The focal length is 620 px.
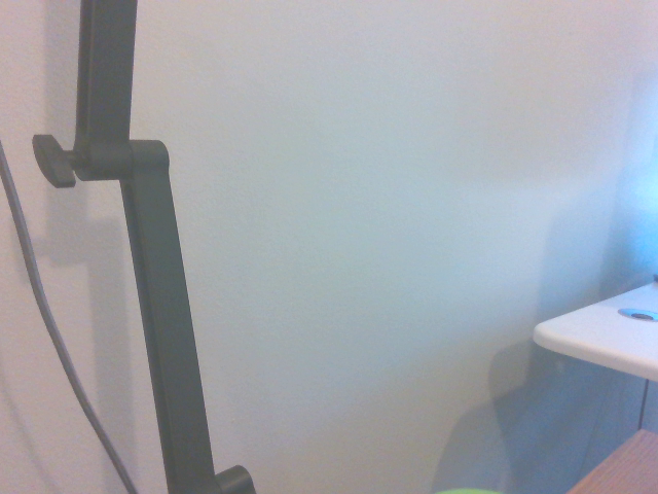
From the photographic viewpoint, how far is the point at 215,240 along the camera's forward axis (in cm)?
52.1

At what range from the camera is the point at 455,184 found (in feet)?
2.497

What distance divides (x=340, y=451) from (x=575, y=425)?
711 millimetres

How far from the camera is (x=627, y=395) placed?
4.681 feet

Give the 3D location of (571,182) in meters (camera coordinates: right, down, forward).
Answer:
(0.389, -0.114, 0.994)

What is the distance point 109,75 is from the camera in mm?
338

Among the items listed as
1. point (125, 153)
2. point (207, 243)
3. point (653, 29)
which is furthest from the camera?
point (653, 29)

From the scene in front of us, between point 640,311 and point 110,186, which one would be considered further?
point 640,311

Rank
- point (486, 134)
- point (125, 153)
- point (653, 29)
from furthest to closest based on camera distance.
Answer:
1. point (653, 29)
2. point (486, 134)
3. point (125, 153)

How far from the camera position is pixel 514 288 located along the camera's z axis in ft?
3.045

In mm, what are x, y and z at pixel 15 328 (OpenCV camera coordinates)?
(-211, 51, 428)

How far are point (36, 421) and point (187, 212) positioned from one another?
0.187 metres

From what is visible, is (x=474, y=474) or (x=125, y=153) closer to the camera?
(x=125, y=153)

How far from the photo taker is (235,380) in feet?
1.861

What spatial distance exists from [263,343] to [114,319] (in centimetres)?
15.2

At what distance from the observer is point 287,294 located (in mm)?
592

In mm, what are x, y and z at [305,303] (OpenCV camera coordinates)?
(-20, 48, 613)

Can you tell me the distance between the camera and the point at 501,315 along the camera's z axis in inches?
35.91

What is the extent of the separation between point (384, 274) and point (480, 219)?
199 mm

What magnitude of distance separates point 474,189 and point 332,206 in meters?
0.260

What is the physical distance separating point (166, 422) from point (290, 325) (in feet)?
0.790

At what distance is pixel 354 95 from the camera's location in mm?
604

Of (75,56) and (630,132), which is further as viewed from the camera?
(630,132)
